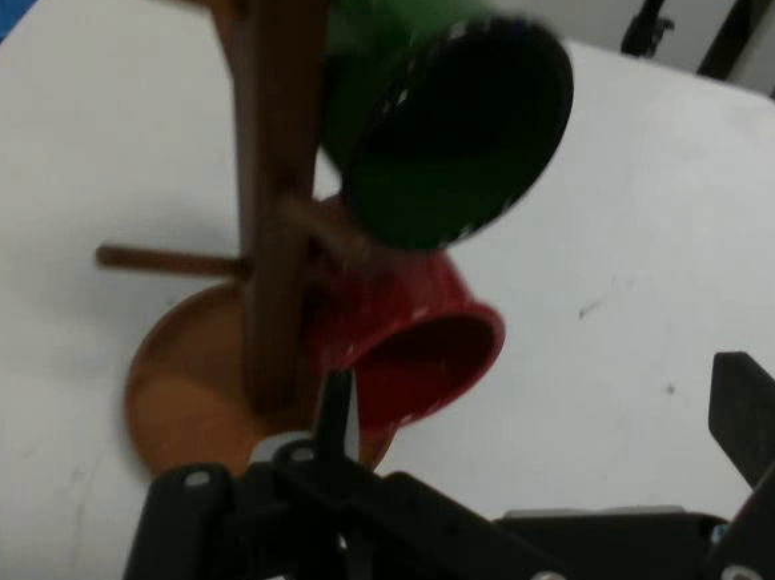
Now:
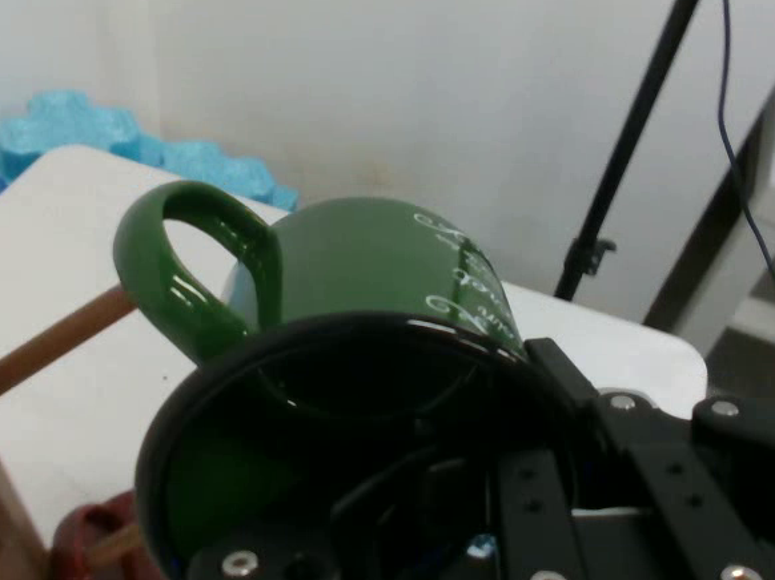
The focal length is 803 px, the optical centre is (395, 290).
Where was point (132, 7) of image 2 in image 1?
out of view
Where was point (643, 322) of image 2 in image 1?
hidden
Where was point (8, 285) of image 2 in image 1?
[99, 54]
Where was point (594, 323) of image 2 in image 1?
[679, 86]
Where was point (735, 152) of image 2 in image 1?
out of view
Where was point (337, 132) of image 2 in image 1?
out of view
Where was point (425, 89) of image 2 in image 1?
out of view
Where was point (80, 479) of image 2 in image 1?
[221, 231]
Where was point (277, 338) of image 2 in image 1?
moved
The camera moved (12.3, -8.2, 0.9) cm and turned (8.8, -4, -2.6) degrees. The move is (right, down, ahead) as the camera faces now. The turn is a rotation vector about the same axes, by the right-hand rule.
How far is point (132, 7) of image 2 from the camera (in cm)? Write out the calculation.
Same point in image 1: out of view, so can't triangulate
Depth ≈ 100.6 cm
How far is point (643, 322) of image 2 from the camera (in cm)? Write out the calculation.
Same point in image 1: hidden, so can't triangulate
Depth ≈ 123.7 cm
